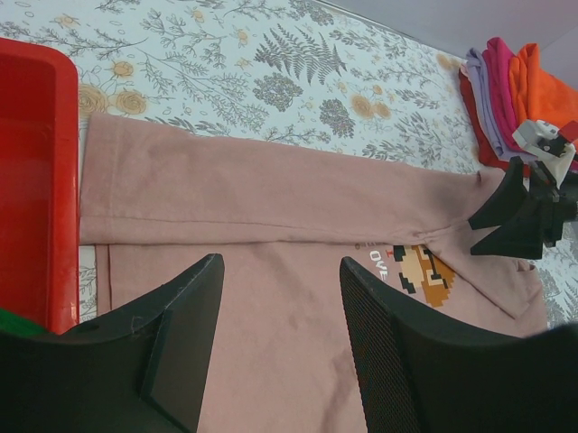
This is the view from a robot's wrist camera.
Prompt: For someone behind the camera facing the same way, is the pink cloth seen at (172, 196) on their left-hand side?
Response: Yes.

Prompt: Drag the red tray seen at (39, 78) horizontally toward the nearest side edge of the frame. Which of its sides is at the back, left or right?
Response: Right.

